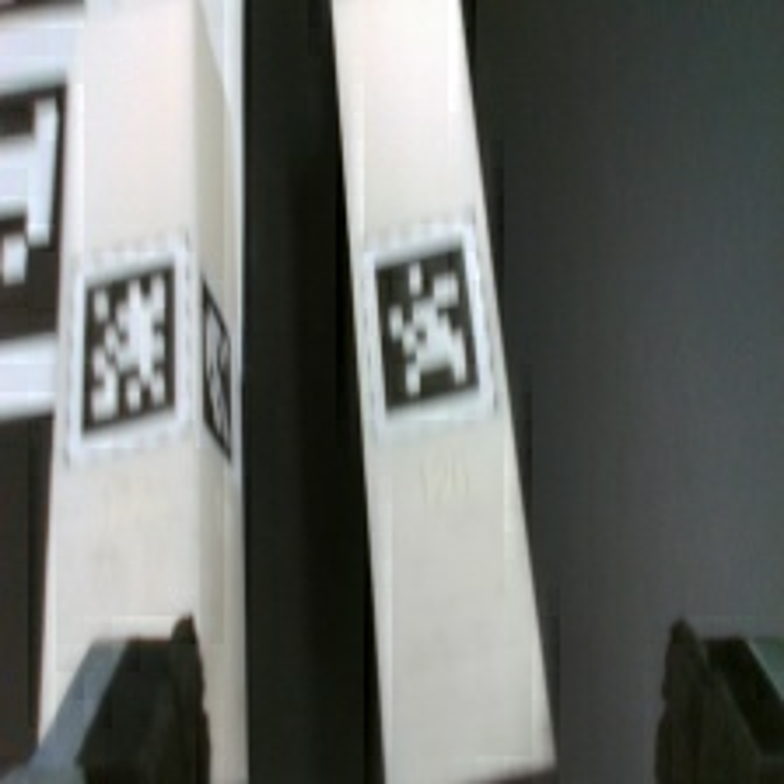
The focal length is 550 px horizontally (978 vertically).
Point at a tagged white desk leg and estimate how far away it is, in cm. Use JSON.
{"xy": [463, 694], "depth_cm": 10.1}
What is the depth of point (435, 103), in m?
0.128
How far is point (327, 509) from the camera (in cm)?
14.0
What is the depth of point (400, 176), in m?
0.125
